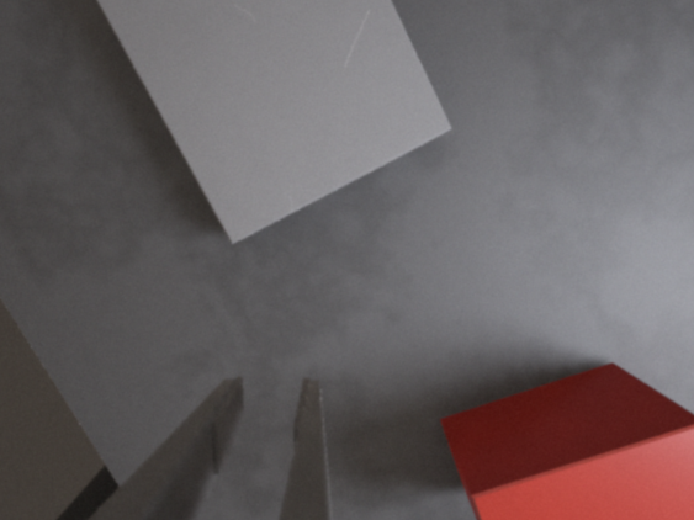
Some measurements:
camera depth of the block @ [586, 465] = 16.2 cm
range to the box @ [270, 73] = 17.6 cm
pixel [509, 503] camera depth = 16.5 cm
viewer distance to pixel [59, 276] = 21.0 cm
